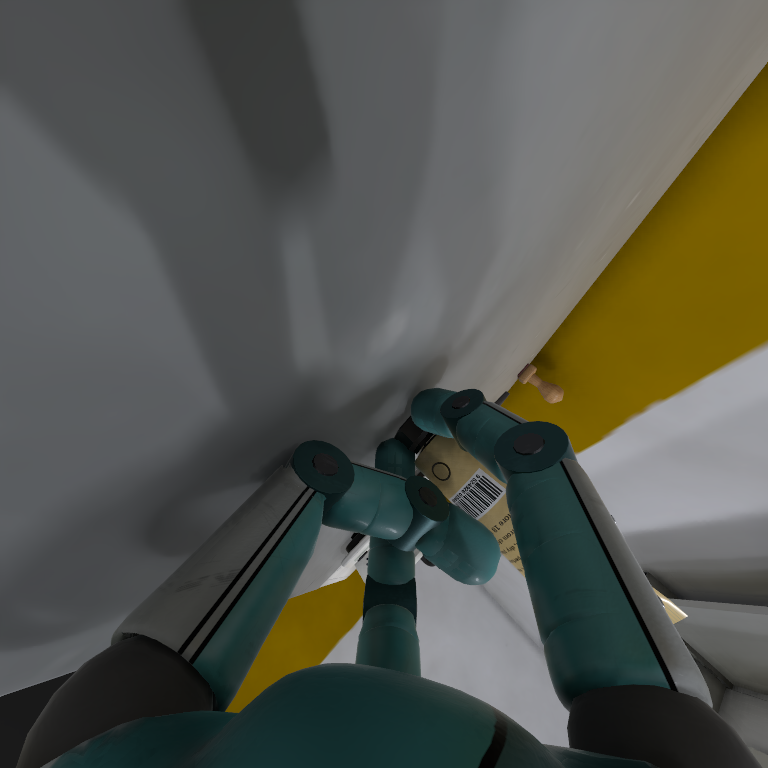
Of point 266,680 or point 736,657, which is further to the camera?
point 266,680

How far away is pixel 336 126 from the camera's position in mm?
37

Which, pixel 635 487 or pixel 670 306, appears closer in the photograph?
pixel 670 306

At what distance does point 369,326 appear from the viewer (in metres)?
0.07

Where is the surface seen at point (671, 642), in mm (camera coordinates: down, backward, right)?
(34, -42, 38)

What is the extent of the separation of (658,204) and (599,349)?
7.71 inches

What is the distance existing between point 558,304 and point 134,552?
1.094ft

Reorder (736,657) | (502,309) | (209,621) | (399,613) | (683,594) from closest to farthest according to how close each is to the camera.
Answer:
(209,621), (399,613), (502,309), (736,657), (683,594)

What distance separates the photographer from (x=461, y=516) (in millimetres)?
98

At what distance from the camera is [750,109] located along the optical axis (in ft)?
0.83

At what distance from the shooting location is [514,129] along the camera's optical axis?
0.206 ft

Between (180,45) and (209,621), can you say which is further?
(209,621)

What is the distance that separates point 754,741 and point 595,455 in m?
0.49

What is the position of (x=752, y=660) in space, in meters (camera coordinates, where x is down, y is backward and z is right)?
(0.449, -0.509, 0.598)

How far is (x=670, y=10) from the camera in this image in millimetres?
76

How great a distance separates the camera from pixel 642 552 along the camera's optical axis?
2.124 feet

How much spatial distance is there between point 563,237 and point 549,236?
0.02 meters

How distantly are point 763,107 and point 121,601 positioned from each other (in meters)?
0.49

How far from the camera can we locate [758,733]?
504mm

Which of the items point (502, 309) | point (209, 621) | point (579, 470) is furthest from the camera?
point (502, 309)

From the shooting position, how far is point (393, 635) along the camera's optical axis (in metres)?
0.10

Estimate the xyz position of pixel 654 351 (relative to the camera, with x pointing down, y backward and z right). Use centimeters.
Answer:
(-4.2, -41.0, 35.4)

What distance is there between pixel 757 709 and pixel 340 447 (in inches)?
36.38
